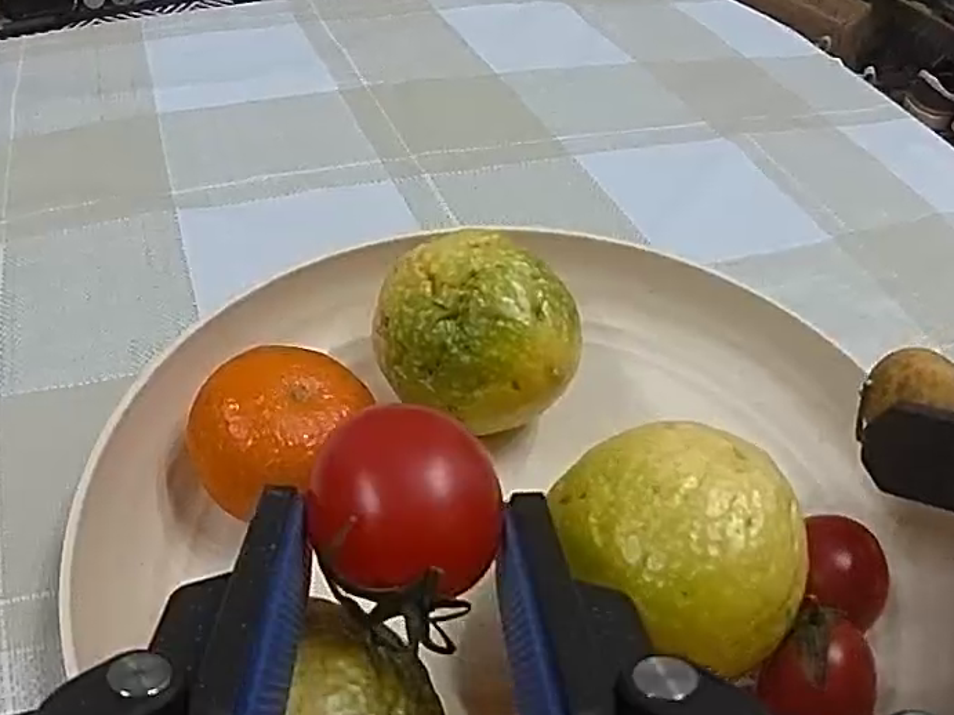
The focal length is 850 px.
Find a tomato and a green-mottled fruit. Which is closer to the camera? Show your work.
Tomato: pixel (405, 497), depth: about 11.2 cm
Green-mottled fruit: pixel (474, 334), depth: about 21.4 cm
Depths: 11.2 < 21.4
Closer: tomato
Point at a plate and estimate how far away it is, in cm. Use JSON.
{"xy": [681, 341], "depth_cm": 27.2}
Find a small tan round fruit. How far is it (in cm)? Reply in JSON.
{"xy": [910, 378], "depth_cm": 16.6}
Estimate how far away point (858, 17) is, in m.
1.521
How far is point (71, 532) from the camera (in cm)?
17.7
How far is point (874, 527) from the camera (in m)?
0.214
